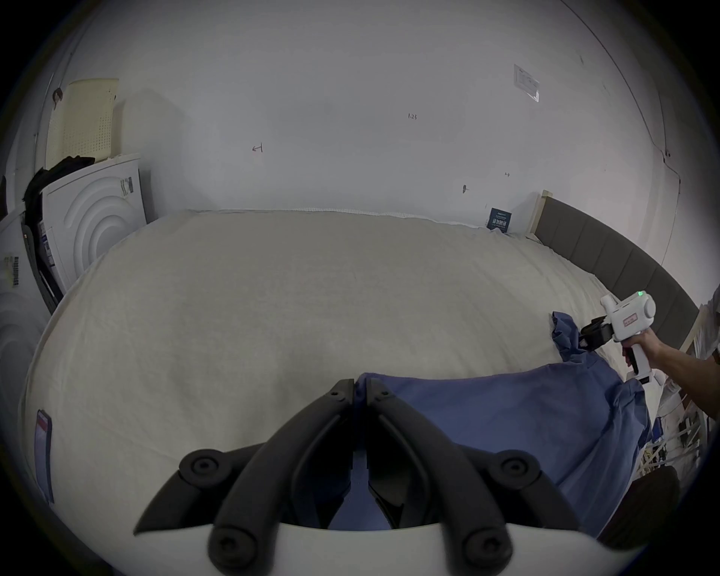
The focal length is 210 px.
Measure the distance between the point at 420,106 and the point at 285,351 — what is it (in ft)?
3.419

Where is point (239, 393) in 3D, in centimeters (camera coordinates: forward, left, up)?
(18.7, 12.9, -11.3)

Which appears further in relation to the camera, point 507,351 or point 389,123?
point 389,123

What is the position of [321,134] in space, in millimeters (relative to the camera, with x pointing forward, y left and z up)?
(725, 160, 641)

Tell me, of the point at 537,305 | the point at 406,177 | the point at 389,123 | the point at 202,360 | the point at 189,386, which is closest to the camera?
the point at 189,386

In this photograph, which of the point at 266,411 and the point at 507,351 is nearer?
the point at 266,411

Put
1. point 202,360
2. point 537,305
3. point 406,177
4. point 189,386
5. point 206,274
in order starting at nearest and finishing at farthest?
1. point 189,386
2. point 202,360
3. point 206,274
4. point 537,305
5. point 406,177

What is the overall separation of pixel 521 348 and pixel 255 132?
3.655 feet

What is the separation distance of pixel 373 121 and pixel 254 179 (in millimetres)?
569

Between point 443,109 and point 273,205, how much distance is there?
0.905m

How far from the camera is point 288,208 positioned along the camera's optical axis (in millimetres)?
888

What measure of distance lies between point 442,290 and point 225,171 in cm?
99.0

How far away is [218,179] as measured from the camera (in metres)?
0.749

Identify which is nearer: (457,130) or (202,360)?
(202,360)

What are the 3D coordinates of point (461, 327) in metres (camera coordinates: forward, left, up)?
(0.320, -0.165, -0.063)

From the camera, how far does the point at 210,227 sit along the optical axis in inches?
21.71

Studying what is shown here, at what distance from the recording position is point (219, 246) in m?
0.450

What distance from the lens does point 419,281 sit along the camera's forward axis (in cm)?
42.2

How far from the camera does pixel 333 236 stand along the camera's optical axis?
1.854 feet

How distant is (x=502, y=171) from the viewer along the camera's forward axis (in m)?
0.882

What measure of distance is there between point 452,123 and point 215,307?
3.697ft

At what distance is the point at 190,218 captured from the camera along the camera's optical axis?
617 millimetres

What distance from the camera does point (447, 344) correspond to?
28.8cm
